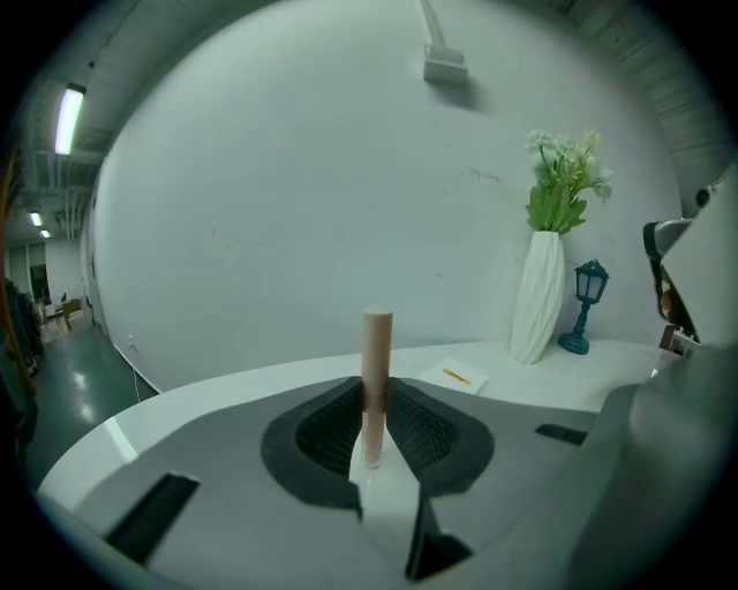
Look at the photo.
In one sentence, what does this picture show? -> It is a fisheye view of a gripper grasping a slim, pale pinkish cylinder at a white table set with a few decorations against a plain wall.
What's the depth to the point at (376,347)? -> 4.0 inches
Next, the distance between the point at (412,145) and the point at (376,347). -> 13.3 inches
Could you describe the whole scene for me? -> A gripper with dark, textured fingers holds a pinkish-beige cylinder upright over a white table with a curved edge. Farther back on the table are a white pad with an orange, pen-like item on it, a vase of flowers and a small lantern, all in front of a pale wall. On the left, a corridor with a green floor and ceiling lights stretches into the distance.
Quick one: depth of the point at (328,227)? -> 11.7 inches
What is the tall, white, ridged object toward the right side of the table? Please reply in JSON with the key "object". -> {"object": "vase"}
